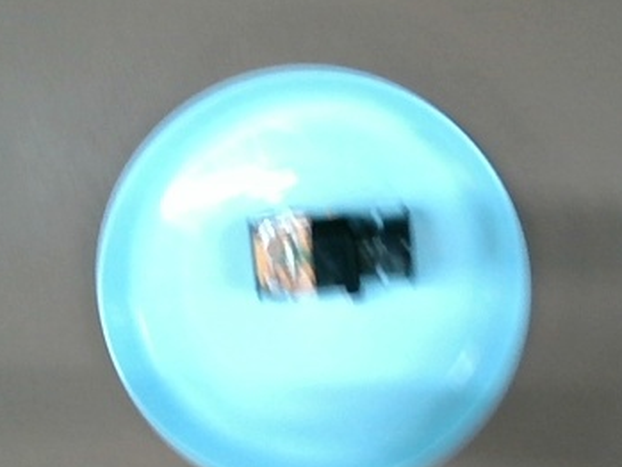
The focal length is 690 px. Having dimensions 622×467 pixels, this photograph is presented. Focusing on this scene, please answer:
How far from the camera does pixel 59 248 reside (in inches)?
12.67

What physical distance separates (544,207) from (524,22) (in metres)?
0.08

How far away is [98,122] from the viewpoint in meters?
0.32

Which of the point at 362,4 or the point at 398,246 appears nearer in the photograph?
the point at 398,246

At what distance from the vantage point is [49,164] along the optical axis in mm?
320

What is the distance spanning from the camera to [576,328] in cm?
30.8

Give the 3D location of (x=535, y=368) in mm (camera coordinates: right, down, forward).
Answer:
(104, 62, 310)

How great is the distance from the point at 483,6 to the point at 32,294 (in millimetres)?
240

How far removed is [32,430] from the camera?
326 millimetres

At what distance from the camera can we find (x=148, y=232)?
0.31m

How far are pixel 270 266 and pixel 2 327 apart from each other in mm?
134

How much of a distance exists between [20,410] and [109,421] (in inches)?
1.70

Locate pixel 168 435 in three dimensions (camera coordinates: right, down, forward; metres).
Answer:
(-0.064, 0.090, 0.303)

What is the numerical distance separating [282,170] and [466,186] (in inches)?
3.14

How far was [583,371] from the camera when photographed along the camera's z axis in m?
0.31

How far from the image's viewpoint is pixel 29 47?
12.55 inches

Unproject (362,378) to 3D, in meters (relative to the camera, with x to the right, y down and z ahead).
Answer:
(0.024, 0.066, 0.310)

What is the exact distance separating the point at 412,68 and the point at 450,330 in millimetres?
116

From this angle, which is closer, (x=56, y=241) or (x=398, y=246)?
(x=398, y=246)

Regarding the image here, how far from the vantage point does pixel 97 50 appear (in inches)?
12.47
